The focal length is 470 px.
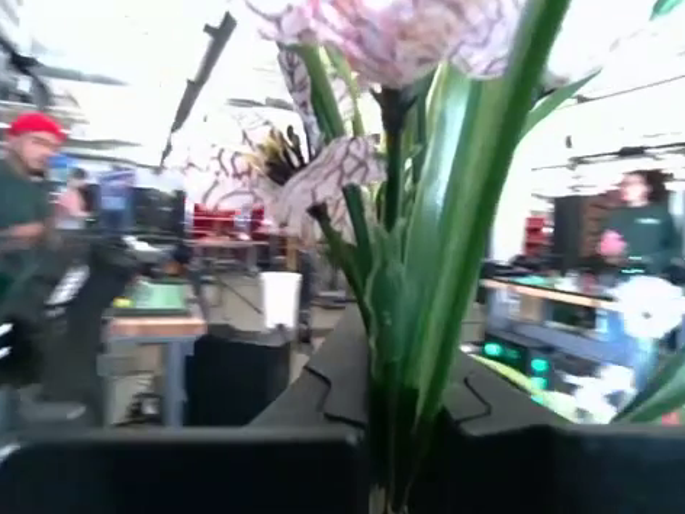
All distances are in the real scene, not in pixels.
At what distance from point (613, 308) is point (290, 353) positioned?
78.69 inches

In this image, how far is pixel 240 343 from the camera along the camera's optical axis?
255.1 cm

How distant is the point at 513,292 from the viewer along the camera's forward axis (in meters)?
3.52

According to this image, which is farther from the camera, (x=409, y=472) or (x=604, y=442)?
(x=409, y=472)

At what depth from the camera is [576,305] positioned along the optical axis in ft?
10.54

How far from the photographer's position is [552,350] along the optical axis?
3.17 meters

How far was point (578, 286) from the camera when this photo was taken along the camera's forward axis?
324.7cm

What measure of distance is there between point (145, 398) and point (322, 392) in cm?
271.3

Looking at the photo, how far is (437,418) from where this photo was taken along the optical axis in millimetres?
67

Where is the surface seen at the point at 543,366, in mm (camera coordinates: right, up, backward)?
(1328, -725, -3169)

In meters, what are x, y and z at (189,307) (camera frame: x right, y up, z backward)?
(-0.668, -0.217, -2.017)

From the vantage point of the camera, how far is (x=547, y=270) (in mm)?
3545

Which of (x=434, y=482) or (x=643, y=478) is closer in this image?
(x=643, y=478)

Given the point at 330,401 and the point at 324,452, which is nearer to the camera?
the point at 324,452

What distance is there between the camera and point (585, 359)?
9.981 ft

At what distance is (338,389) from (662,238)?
358.6 cm

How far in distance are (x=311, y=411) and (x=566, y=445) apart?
3.2 centimetres

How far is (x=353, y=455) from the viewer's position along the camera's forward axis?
1.35 inches

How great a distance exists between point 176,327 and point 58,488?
6.118ft

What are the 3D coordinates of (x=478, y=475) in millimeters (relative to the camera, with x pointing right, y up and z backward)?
(16, -25, -55)

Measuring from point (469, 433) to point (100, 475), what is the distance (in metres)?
0.04
